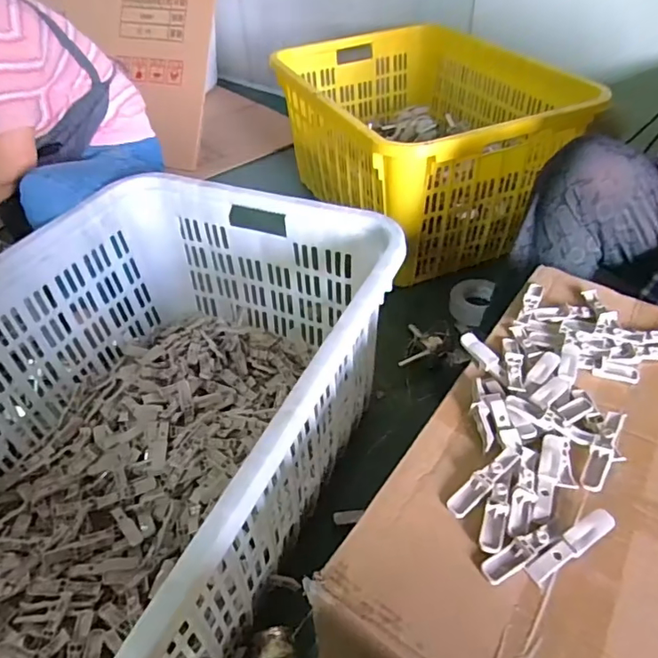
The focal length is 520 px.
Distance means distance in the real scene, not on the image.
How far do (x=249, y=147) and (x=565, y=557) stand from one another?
1.889m

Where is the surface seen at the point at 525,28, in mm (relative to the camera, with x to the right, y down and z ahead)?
(740, -1128, 1959)

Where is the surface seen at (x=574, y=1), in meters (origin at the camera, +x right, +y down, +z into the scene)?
(0.836, -1.114, 1.773)

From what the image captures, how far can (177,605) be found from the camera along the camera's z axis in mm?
440

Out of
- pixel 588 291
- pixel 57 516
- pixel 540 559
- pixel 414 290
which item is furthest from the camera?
pixel 414 290

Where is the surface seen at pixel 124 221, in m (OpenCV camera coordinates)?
(-0.412, -0.216, 1.052)

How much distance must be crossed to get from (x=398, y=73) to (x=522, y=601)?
175.2 centimetres

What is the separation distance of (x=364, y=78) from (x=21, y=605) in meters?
1.701

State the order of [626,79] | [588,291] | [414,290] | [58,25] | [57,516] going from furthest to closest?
[626,79] → [414,290] → [58,25] → [57,516] → [588,291]

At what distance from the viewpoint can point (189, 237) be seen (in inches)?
41.82

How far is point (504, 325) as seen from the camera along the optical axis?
0.739m

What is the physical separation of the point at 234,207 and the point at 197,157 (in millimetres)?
1053

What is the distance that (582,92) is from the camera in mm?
1299

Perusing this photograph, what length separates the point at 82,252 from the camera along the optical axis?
95.0 cm

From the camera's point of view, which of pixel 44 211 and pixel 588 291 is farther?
pixel 44 211

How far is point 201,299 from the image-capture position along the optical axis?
1168 mm

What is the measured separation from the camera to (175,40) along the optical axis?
1875 mm

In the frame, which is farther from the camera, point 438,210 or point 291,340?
point 438,210

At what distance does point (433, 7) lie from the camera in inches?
74.45

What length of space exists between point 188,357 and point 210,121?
140.5 cm

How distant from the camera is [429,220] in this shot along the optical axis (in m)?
1.249

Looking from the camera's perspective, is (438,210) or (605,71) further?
(605,71)

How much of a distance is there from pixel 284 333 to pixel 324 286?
0.572 feet
